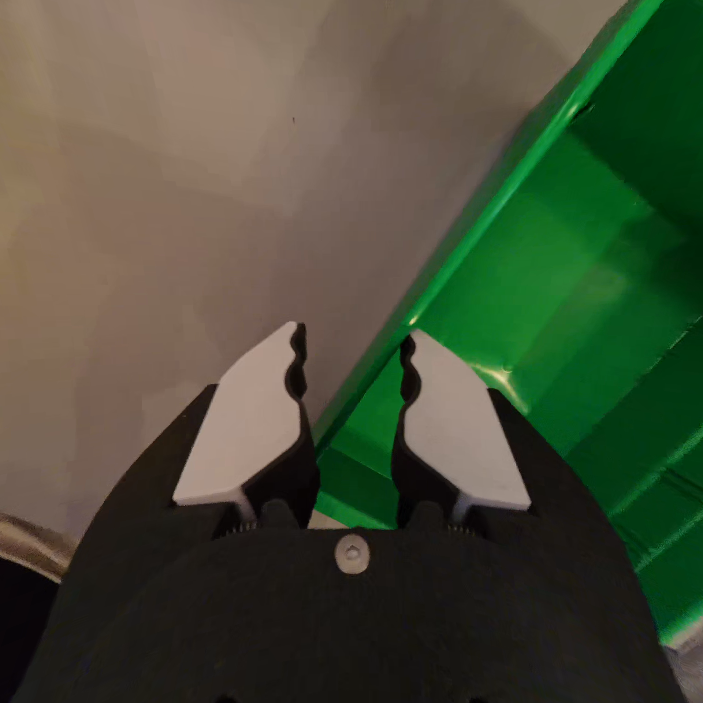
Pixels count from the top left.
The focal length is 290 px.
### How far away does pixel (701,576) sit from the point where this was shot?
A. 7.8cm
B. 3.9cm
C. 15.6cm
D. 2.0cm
C

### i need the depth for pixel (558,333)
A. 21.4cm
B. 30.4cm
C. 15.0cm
A

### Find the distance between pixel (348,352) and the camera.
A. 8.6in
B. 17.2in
A

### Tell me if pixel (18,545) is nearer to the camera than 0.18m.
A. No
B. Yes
A

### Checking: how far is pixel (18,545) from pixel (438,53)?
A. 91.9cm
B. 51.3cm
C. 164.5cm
B

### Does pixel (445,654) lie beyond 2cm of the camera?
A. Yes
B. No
A

